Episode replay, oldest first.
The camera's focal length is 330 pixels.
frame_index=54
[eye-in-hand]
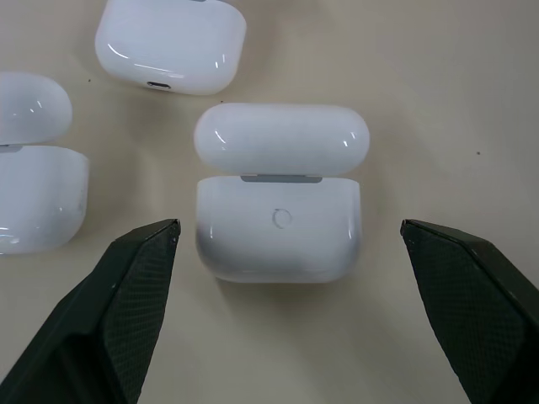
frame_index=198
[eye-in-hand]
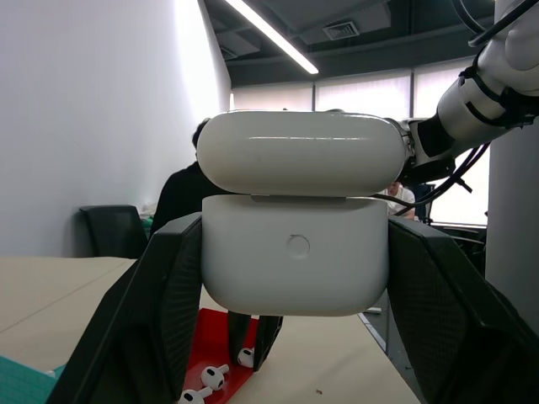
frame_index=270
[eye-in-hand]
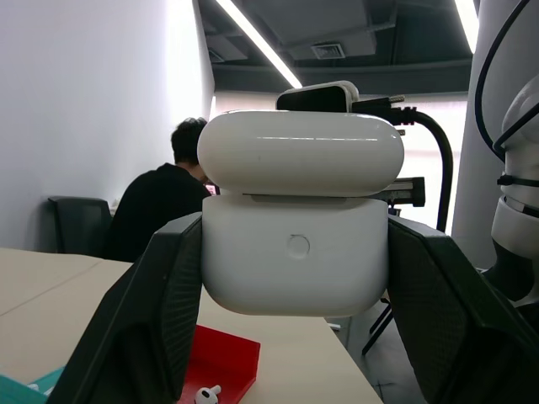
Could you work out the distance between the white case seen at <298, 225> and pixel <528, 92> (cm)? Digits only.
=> 31.7
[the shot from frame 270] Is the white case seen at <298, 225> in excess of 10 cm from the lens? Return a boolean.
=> False
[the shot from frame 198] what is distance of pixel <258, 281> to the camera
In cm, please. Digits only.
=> 8.2
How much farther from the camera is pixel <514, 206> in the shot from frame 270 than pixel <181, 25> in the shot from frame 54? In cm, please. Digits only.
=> 18.4
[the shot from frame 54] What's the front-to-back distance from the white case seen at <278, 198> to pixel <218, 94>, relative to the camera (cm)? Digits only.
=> 3.4
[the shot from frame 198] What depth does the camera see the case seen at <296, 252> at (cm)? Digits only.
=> 8.2
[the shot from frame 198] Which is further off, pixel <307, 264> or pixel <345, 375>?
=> pixel <345, 375>
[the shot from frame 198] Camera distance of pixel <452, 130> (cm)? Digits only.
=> 32.7
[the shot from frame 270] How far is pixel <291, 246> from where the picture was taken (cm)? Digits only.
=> 8.3
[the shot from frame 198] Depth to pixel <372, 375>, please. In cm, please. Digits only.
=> 31.9
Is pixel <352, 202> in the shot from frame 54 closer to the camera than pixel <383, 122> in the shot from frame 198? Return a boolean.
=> False
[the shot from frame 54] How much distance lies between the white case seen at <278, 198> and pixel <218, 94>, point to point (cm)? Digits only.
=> 5.9
